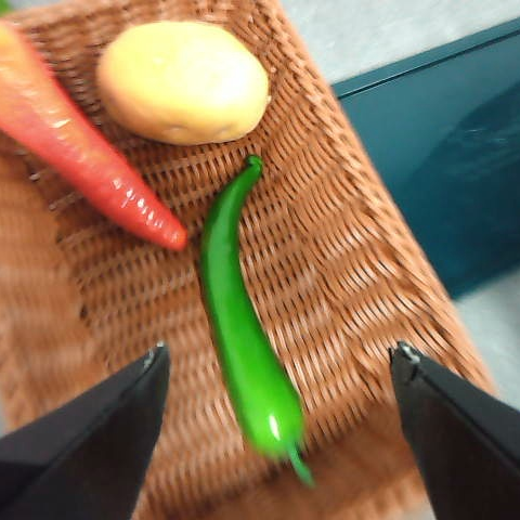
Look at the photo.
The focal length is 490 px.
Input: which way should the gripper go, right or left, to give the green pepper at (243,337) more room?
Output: right
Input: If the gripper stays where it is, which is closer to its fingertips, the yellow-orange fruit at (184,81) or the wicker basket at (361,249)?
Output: the wicker basket
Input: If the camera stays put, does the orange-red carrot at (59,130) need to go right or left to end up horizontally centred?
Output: right
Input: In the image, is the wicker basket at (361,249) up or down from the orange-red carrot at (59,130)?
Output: down
